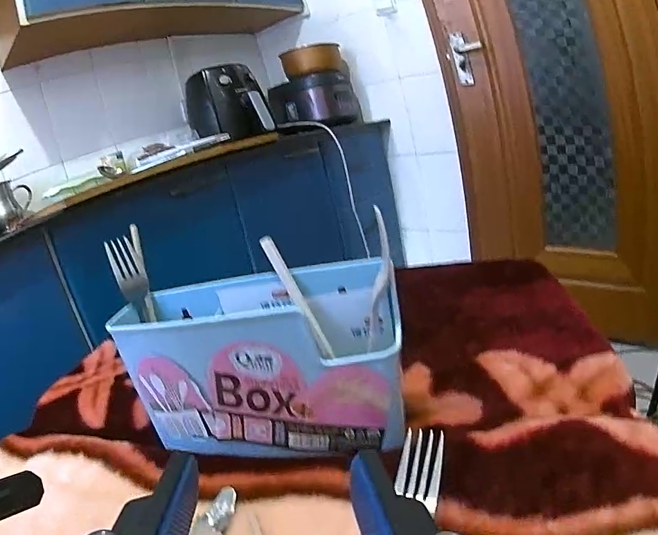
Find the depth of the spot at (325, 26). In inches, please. Approx. 59.8 inches
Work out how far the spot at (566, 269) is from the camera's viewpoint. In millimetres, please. Approx. 1273 millimetres
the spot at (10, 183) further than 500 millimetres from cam Yes
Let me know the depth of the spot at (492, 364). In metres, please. Approx. 0.312 metres
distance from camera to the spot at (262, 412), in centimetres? Approx. 25.1 centimetres
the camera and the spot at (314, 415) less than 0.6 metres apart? Yes
